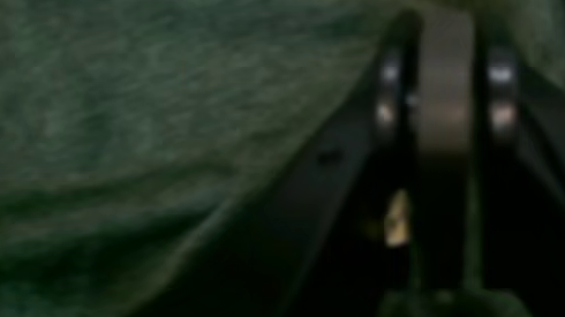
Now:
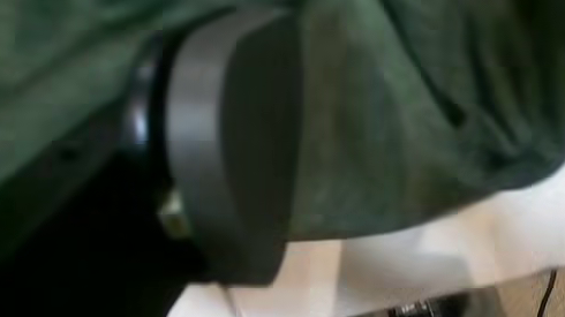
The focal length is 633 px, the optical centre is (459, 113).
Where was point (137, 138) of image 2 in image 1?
on the gripper
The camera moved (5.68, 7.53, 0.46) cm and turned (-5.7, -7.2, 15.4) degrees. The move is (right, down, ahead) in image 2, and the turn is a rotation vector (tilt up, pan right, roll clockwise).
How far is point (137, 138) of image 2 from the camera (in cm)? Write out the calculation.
Match in image 1: it moves with the camera, so can't triangulate
Depth by eye ≈ 7.5 cm
